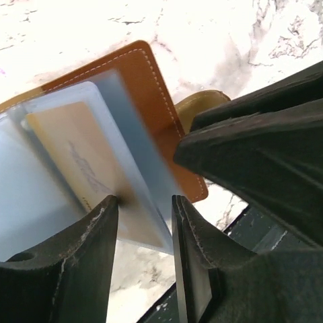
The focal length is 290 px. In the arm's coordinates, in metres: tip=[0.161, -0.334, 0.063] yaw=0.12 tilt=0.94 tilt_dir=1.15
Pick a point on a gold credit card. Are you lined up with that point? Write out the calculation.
Gold credit card: at (75, 155)
Spot straight below the gripper: (146, 201)
Error right in the picture ≈ -0.028 m
Error up in the picture ≈ 0.024 m
Picture right, in the arm's axes = (cos(yaw), sin(yaw)) = (cos(0.12), sin(0.12)) = (0.993, 0.120)
Picture up, in the arm's axes = (-sin(yaw), cos(yaw)) = (-0.120, 0.993)
Move = error right * picture right + error up * picture up = -0.028 * (0.993, 0.120) + 0.024 * (-0.120, 0.993) = (-0.031, 0.020) m
Goal = tip + move = (0.161, -0.334) + (-0.031, 0.020) = (0.130, -0.314) m
Distance to move = sqrt((-0.031)^2 + 0.020^2) = 0.037 m
Lined up (within 0.02 m)? 0.037 >= 0.02, so no
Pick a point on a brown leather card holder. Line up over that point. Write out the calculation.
Brown leather card holder: at (145, 75)
Spot straight below the gripper: (146, 201)
Error right in the picture ≈ 0.023 m
Error up in the picture ≈ 0.071 m
Picture right, in the arm's axes = (cos(yaw), sin(yaw)) = (cos(0.12), sin(0.12)) = (0.993, 0.120)
Picture up, in the arm's axes = (-sin(yaw), cos(yaw)) = (-0.120, 0.993)
Move = error right * picture right + error up * picture up = 0.023 * (0.993, 0.120) + 0.071 * (-0.120, 0.993) = (0.014, 0.073) m
Goal = tip + move = (0.161, -0.334) + (0.014, 0.073) = (0.175, -0.261) m
Distance to move = sqrt(0.014^2 + 0.073^2) = 0.074 m
Lined up before moving (within 0.02 m)? 0.074 >= 0.02, so no
